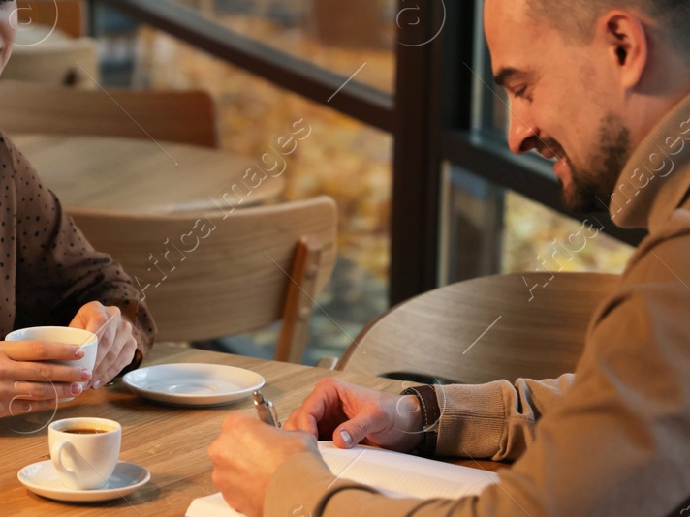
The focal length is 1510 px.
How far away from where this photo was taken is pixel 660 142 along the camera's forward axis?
1.35 meters

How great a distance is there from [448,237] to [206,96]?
64 cm

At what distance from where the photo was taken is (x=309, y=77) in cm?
398

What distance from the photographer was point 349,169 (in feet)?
13.0

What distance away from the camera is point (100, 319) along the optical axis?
178 cm

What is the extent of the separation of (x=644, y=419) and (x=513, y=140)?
41cm

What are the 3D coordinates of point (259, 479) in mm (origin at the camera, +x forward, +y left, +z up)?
(1342, 76, -195)

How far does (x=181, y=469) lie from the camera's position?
151 cm

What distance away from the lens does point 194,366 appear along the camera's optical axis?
72.2 inches

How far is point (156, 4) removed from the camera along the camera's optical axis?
5446mm

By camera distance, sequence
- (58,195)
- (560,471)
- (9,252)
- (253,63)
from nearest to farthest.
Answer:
(560,471)
(9,252)
(58,195)
(253,63)

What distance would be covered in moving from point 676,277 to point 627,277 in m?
0.06

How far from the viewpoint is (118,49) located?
5.93 metres

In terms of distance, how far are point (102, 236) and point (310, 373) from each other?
592 millimetres

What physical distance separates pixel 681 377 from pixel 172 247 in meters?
1.26

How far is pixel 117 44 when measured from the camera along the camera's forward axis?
234 inches

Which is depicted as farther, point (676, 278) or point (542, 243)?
point (542, 243)

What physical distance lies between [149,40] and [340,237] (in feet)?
6.19

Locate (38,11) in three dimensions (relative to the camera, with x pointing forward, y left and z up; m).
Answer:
(4.69, 0.96, 0.78)

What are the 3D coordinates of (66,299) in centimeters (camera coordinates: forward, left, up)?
(200, 37, -6)

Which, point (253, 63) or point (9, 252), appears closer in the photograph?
point (9, 252)

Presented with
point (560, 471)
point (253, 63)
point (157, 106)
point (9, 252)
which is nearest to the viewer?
point (560, 471)
